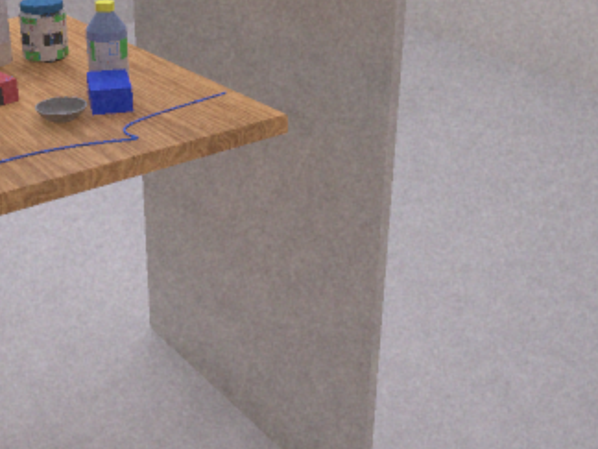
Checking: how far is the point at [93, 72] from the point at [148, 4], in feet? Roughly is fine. 2 feet
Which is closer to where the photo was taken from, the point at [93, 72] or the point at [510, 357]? the point at [93, 72]
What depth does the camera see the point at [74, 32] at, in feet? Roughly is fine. 5 feet
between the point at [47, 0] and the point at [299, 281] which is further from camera the point at [299, 281]
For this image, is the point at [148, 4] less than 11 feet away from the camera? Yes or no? yes
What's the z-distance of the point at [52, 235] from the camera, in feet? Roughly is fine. 9 feet
